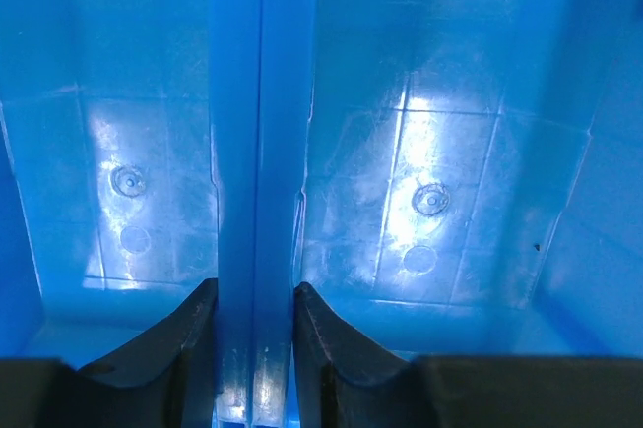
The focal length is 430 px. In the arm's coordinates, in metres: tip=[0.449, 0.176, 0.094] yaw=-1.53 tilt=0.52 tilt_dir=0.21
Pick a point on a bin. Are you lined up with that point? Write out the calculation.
Bin: at (411, 152)
Spot straight below the gripper: (254, 290)
Gap right in the image ≈ 0.066 m
Gap up in the image ≈ 0.036 m
Image right, in the arm's axes = (cos(yaw), sin(yaw)) = (cos(-1.53), sin(-1.53)) = (0.041, -0.999)
Image up, in the arm's axes = (-sin(yaw), cos(yaw)) = (0.999, 0.041)
Move = gap right · image right + gap up · image up = 0.066 · (0.041, -0.999) + 0.036 · (0.999, 0.041) = (0.039, -0.064) m
New position = tip + move = (0.449, 0.176) + (0.039, -0.064) = (0.488, 0.112) m
Length of the move = √(0.039² + (-0.064)²) = 0.075 m
Lined up (within 0.02 m)? 0.075 ≥ 0.02, so no
